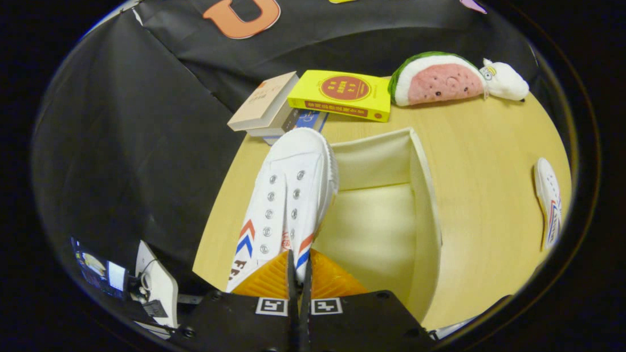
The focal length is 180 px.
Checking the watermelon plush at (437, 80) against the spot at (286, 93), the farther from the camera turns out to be the spot at (286, 93).
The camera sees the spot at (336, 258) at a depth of 29cm.
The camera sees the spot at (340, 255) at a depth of 29cm.
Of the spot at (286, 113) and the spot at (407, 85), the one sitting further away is the spot at (286, 113).
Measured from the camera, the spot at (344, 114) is 44cm away.
